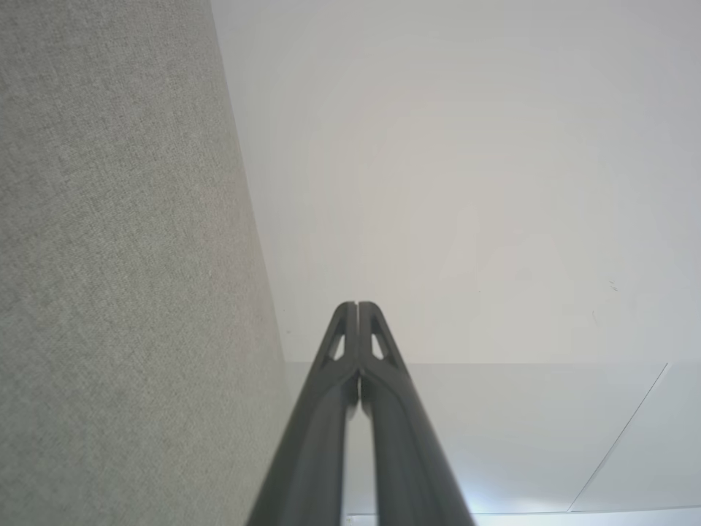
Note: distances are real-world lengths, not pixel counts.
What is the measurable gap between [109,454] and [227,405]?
0.140 meters

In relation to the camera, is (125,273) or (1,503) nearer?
(1,503)

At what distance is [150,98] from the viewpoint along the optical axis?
207 millimetres

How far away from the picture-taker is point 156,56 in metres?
0.212

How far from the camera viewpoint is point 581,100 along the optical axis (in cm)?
42.7

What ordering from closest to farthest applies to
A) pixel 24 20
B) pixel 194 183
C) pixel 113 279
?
pixel 24 20, pixel 113 279, pixel 194 183

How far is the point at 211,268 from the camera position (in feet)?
0.937

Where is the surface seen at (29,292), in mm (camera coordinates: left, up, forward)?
(123, -11, 138)

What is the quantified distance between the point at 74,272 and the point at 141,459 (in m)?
0.116

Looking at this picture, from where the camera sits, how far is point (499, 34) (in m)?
0.398

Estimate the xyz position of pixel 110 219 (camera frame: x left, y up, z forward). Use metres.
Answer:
(0.118, 0.022, 0.178)

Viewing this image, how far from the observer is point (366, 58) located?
0.424m

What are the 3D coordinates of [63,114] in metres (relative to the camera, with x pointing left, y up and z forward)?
(0.121, 0.063, 0.149)

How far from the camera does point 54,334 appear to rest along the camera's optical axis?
149mm

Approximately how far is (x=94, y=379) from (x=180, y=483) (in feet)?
0.398

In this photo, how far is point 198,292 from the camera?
264 mm

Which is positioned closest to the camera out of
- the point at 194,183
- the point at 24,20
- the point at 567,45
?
the point at 24,20

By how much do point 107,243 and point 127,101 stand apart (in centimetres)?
7.7

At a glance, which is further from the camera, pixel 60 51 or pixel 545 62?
pixel 545 62

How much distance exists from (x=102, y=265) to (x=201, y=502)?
209mm

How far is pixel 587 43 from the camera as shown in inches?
15.61

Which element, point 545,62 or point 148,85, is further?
point 545,62
